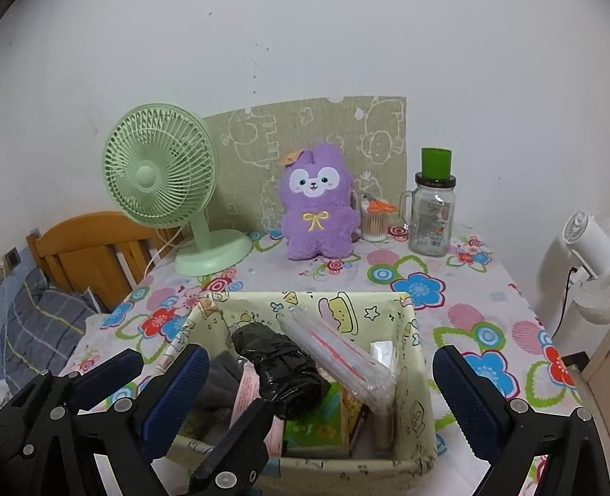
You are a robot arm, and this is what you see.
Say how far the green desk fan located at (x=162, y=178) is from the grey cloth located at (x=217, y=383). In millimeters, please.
around 313 mm
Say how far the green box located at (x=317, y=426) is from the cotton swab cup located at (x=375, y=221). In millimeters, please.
around 402 mm
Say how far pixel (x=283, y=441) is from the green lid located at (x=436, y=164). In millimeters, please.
around 420 mm
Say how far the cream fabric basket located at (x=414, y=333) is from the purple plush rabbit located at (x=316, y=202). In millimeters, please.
around 323 mm
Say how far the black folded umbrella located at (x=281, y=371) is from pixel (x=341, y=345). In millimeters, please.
around 47 mm
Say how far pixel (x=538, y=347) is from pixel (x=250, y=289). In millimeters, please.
around 432 mm
